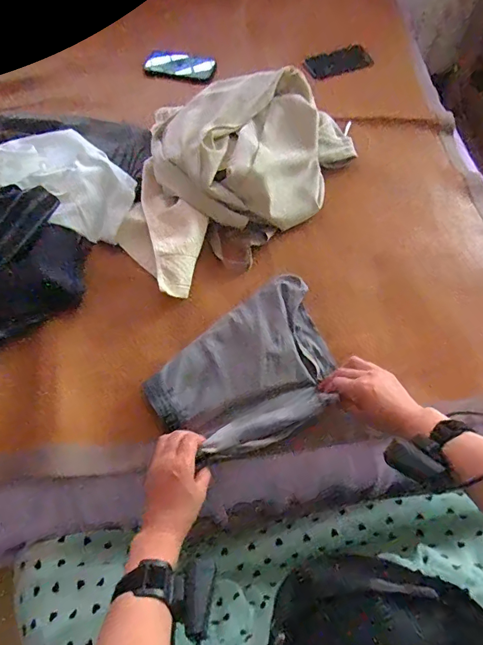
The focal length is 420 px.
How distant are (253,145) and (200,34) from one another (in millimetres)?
607

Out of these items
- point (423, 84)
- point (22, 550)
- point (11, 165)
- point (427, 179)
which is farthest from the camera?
point (423, 84)

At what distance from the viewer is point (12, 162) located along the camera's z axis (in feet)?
2.325

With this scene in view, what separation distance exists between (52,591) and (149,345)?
1.132ft

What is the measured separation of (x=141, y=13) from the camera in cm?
107.5

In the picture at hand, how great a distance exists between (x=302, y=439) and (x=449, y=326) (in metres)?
0.310

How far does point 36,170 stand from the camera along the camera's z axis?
2.345 feet

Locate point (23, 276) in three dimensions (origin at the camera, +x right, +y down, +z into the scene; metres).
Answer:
(-0.355, -0.074, 0.680)

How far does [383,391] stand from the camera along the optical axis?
21.51 inches

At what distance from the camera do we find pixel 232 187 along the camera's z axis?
70.7 cm

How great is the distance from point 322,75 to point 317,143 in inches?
14.33

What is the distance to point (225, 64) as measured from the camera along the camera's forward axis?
1.122 meters

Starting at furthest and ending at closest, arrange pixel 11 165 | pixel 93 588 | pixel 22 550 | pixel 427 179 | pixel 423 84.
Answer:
1. pixel 423 84
2. pixel 427 179
3. pixel 11 165
4. pixel 22 550
5. pixel 93 588

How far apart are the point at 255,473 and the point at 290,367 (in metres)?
0.181

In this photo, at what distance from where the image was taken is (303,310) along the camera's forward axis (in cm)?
68.6

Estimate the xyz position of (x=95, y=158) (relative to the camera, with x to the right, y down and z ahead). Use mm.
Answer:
(-263, -295, 751)

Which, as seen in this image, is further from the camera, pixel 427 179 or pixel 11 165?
pixel 427 179

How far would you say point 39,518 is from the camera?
1.951 feet

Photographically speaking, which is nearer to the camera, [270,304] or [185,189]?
[270,304]

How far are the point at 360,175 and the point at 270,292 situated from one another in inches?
13.75

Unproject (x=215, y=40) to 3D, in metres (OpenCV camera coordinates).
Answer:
(-0.067, -0.743, 1.102)

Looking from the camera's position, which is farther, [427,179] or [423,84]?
[423,84]

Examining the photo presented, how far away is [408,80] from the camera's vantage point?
38.71 inches
